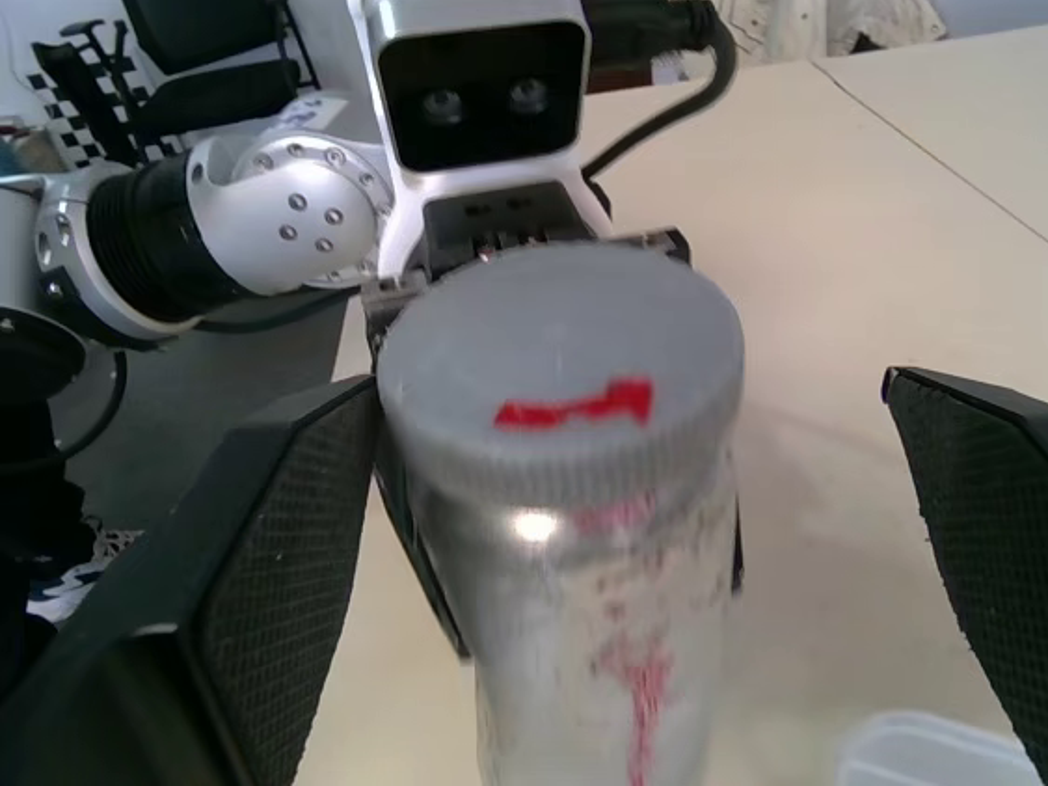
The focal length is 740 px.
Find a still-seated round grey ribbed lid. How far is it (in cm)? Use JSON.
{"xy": [561, 377], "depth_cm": 8.4}
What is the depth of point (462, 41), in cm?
13.5
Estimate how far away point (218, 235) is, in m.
0.247
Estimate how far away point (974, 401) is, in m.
0.082
